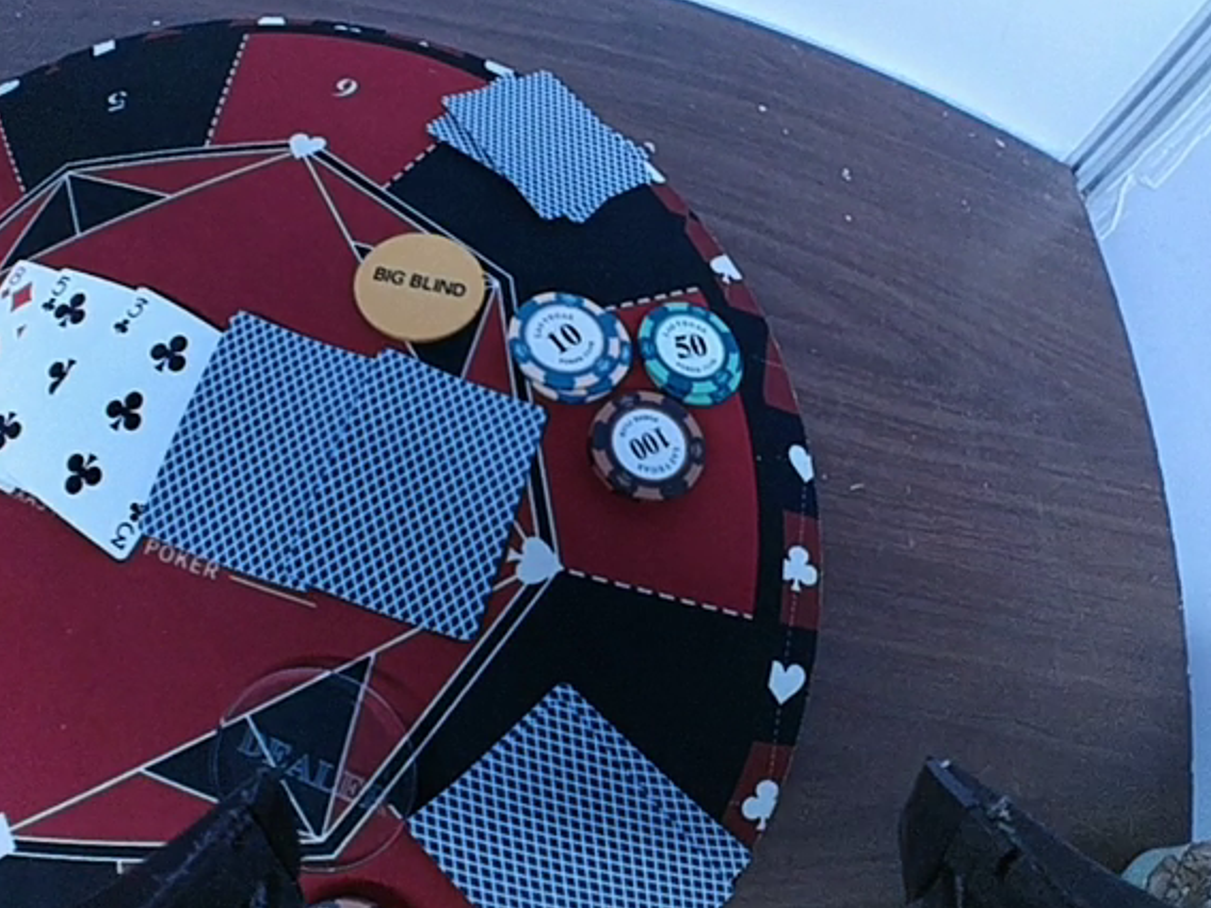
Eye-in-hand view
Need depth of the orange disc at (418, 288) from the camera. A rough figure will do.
The orange disc at (418, 288) sits about 26cm away.

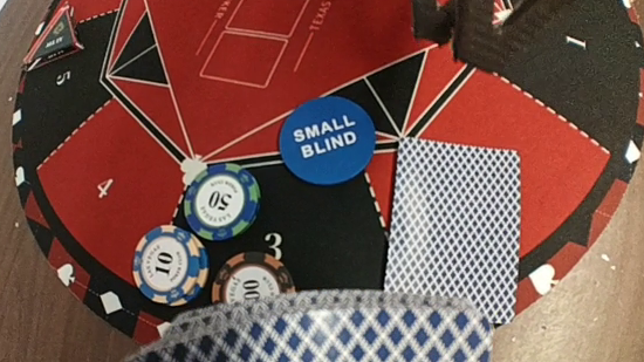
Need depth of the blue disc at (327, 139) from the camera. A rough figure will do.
The blue disc at (327, 139) sits about 19cm away.

